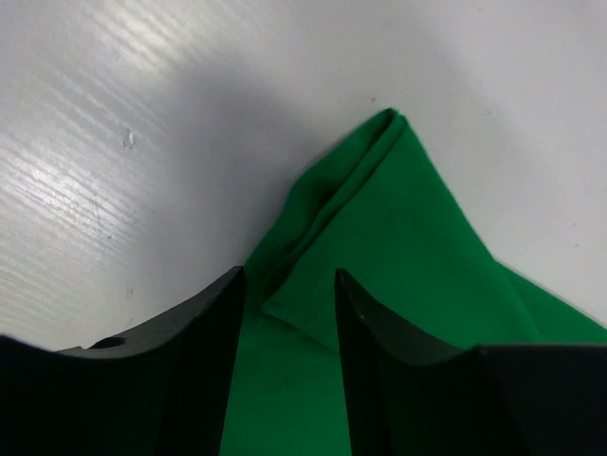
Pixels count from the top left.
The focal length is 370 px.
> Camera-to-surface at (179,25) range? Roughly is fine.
0.13 m.
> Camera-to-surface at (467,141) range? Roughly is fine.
0.18 m.
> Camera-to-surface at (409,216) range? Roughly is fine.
0.18 m.
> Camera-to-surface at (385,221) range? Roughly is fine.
0.18 m.
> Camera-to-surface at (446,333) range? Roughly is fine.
0.22 m.
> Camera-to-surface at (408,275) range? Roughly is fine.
0.20 m.
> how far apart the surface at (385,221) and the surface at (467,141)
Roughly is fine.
0.06 m.
